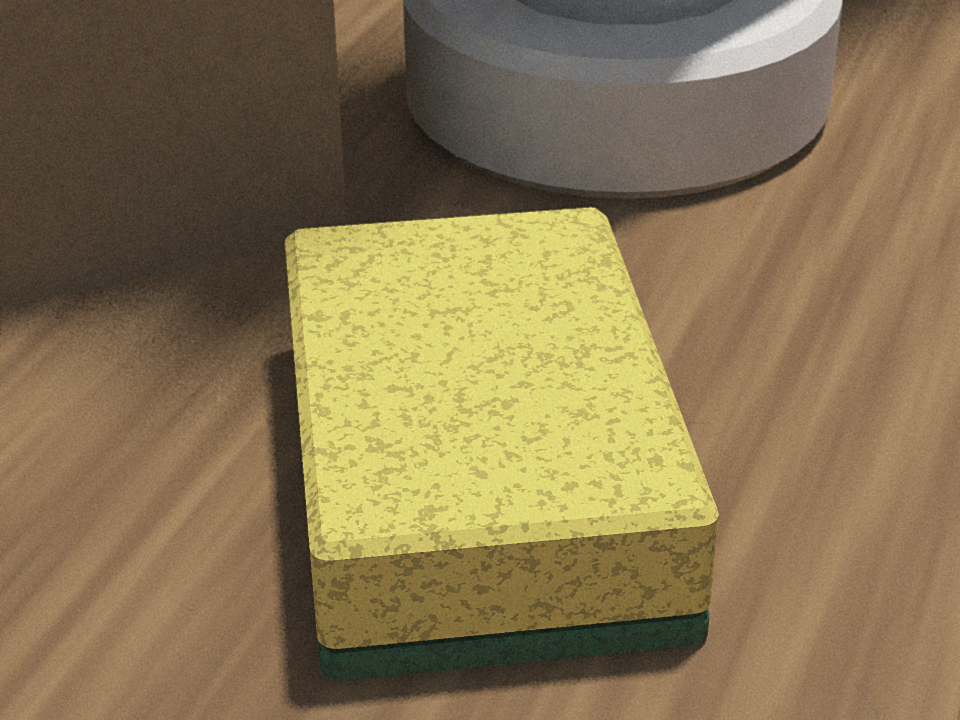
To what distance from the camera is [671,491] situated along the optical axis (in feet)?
0.910

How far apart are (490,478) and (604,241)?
0.076 m

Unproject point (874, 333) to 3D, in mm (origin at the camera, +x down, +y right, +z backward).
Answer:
(-5, 81, -364)

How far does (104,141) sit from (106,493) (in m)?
0.080

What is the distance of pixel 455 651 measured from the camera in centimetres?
28.2

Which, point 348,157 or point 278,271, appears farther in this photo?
point 348,157

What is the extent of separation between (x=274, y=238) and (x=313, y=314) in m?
0.075

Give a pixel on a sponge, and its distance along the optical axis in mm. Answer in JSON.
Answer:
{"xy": [490, 448], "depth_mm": 287}

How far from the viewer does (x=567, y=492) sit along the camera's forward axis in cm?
27.7

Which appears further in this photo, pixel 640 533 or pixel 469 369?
pixel 469 369

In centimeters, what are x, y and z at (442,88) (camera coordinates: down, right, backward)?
(-6.3, -0.9, -41.4)

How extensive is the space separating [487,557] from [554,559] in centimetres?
1.1

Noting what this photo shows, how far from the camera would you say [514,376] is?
0.303 m

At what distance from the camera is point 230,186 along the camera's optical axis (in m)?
0.380

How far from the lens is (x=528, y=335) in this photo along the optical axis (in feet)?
1.029

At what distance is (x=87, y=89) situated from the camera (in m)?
0.356

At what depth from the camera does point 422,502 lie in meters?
0.276

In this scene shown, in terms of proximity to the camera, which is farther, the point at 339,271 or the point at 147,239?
the point at 147,239
